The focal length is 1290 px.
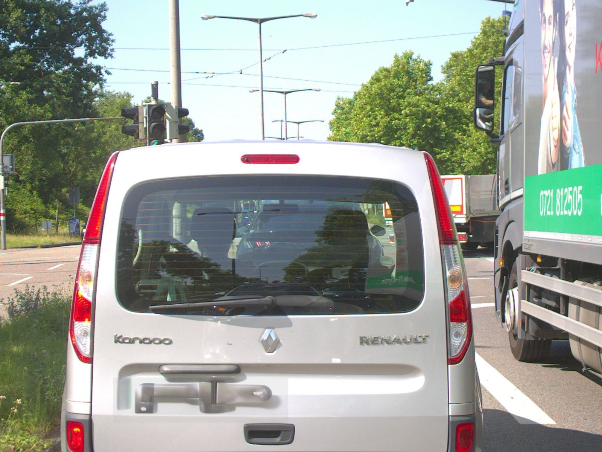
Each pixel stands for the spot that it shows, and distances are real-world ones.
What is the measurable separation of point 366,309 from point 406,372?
287 millimetres

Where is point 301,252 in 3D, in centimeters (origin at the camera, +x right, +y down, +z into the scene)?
(0, 10, 503)

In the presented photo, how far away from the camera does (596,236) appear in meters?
8.92

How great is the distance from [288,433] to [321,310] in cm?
49

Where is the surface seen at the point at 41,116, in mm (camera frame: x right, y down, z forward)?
(-13502, -5625, 66956)

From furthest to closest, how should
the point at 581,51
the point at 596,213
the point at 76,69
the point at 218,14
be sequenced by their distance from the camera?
the point at 76,69, the point at 218,14, the point at 581,51, the point at 596,213

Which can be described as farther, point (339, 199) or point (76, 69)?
point (76, 69)

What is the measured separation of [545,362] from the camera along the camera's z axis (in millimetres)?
12270

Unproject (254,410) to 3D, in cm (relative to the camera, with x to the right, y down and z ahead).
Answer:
(-17, 68, 479)

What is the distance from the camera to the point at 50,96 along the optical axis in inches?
2797

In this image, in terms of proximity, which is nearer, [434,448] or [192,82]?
[434,448]

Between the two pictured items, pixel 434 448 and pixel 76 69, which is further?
pixel 76 69

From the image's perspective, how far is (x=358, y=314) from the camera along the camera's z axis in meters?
5.06

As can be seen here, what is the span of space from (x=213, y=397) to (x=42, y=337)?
24.8 ft

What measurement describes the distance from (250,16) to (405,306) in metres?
55.1

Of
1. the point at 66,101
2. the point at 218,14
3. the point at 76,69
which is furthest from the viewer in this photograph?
the point at 76,69

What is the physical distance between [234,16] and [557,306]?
4934cm

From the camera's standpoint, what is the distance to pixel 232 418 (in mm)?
5139

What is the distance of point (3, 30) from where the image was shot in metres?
75.3

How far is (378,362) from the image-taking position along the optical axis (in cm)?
500

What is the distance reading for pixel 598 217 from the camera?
893cm

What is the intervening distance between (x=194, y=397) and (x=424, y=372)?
91 centimetres

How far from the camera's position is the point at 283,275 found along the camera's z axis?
517cm
